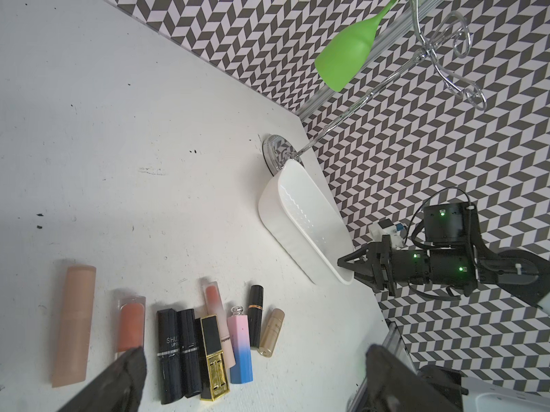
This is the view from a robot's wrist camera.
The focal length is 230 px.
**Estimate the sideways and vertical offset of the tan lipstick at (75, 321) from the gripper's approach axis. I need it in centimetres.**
left 13.8 centimetres; down 6.4 centimetres

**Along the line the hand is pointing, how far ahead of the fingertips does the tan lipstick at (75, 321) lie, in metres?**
0.070 metres

